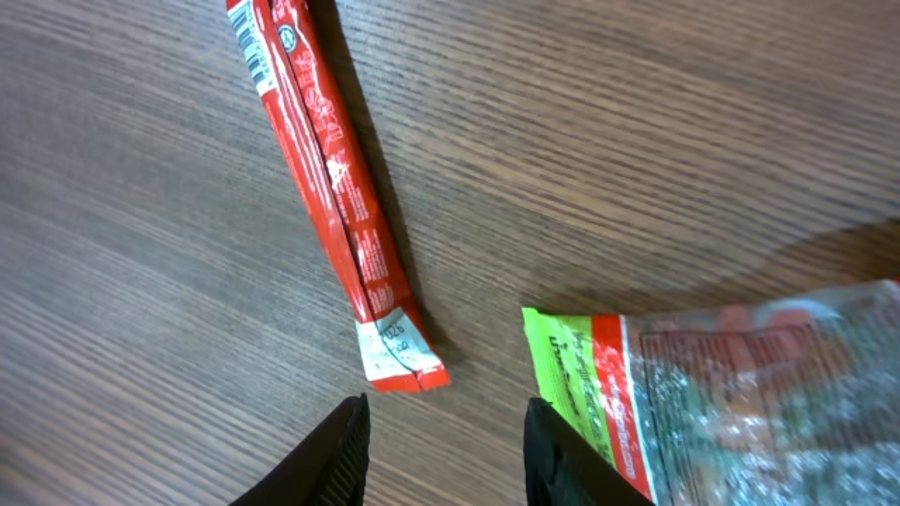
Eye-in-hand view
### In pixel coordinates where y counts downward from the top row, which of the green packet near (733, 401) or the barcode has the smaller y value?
the barcode

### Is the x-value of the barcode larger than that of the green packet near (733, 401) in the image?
no

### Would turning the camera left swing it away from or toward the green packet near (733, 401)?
away from

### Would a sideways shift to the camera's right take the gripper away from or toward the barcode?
away from

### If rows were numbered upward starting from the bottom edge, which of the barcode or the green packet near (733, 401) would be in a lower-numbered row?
the green packet

